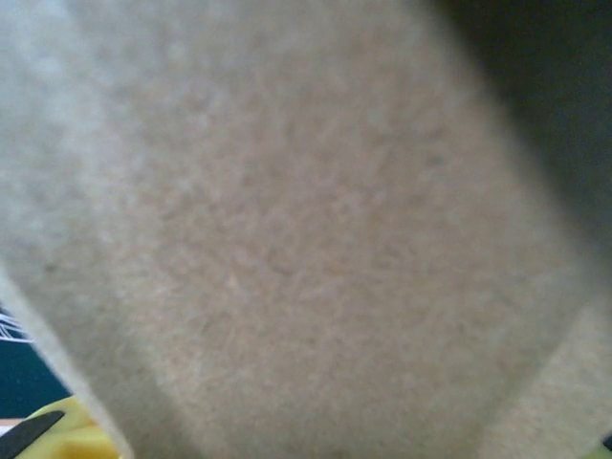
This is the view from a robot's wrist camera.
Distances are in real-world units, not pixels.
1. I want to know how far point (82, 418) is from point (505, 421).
approximately 2.6 inches
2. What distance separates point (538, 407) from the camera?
approximately 2.2 inches
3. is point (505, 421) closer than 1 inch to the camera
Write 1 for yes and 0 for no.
0
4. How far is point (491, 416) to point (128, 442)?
approximately 2.2 inches
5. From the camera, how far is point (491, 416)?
approximately 2.2 inches
